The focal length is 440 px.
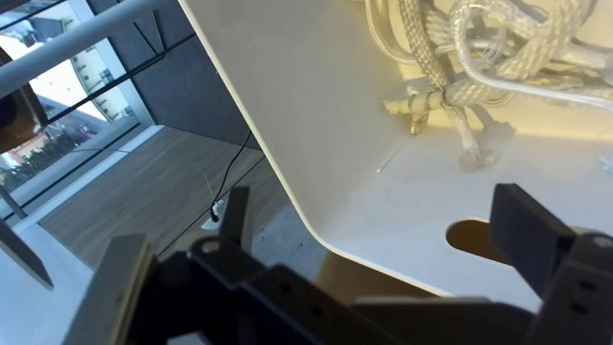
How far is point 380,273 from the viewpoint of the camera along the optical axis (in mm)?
406

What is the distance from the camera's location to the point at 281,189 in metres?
1.815

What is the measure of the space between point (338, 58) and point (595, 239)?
261 millimetres

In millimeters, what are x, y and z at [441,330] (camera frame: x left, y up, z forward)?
(-27, -31, 90)

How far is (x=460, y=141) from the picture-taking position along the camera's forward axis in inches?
14.93

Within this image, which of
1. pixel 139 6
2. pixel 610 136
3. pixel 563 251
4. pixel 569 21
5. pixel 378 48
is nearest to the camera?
pixel 563 251

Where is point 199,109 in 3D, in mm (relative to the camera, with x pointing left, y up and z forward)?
(542, 318, 2213)

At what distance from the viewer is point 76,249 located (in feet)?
6.582

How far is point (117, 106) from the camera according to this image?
2.790m

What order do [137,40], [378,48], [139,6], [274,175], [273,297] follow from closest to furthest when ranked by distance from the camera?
[273,297]
[378,48]
[139,6]
[274,175]
[137,40]

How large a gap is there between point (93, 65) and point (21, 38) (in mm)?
454

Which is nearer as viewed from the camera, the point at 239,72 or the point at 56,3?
the point at 239,72

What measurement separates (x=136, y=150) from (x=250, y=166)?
88.5 cm

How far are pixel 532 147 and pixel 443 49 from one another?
0.332ft

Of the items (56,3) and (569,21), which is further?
(56,3)

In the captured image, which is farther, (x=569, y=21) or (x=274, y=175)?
(x=274, y=175)

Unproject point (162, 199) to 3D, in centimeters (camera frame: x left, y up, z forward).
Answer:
(67.4, -12.6, 206.1)

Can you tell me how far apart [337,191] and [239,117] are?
1.691 metres

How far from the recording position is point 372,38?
373 millimetres

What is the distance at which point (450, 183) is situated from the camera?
350 mm

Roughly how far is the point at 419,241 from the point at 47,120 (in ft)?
5.002

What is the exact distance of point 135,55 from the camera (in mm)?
2324

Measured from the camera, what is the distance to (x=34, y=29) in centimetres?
218.9
